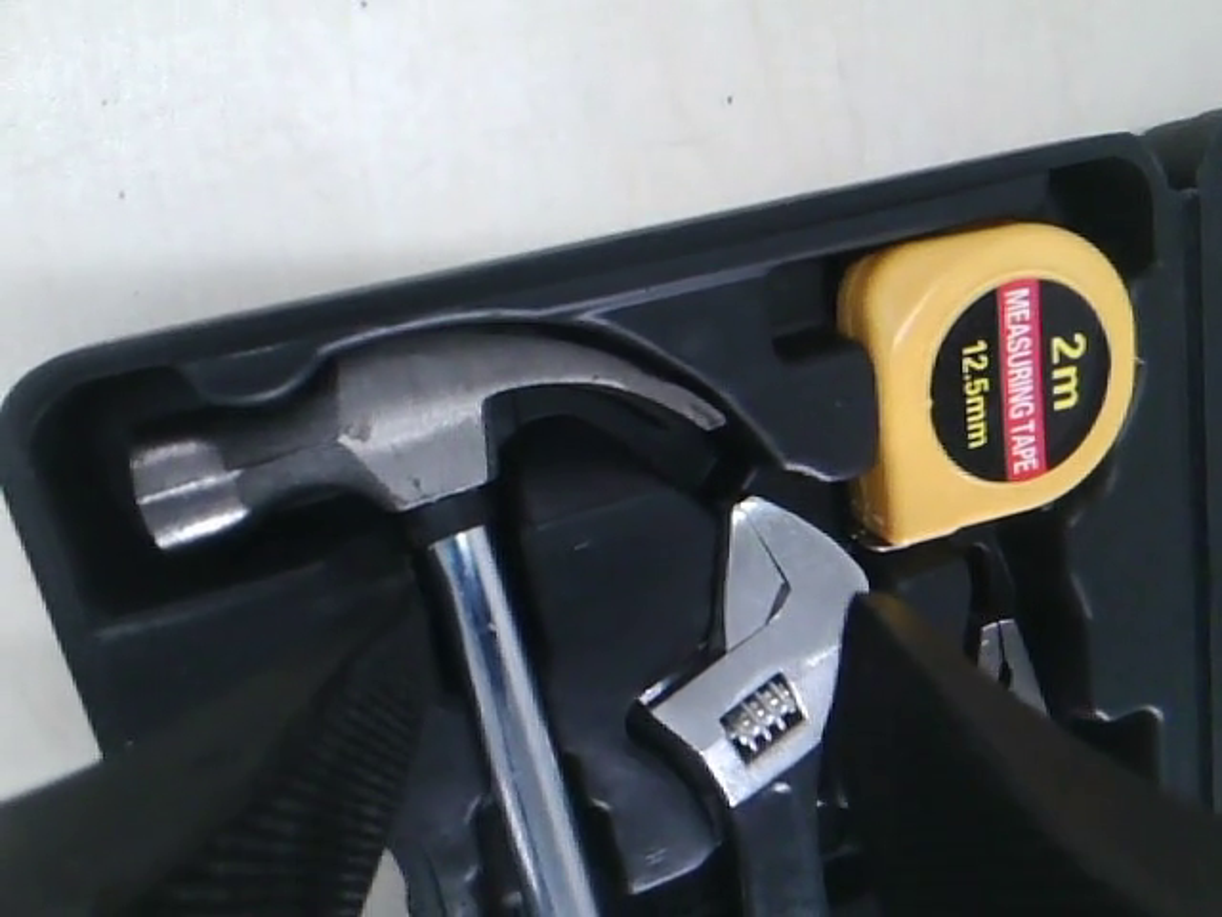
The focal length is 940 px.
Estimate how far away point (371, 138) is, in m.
0.168
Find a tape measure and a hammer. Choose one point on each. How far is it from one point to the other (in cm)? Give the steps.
Tape measure: pixel (995, 329), depth ~ 18.0 cm
Hammer: pixel (396, 428), depth ~ 15.4 cm
Difference across the image ~ 11.0 cm
Depth difference = 18.0 - 15.4 = 2.6 cm
Total distance = sqrt(difference across the image**2 + depth difference**2) = sqrt(11.0**2 + 2.6**2) = 11.3 cm
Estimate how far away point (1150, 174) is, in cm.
18.8
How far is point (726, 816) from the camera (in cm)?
19.3
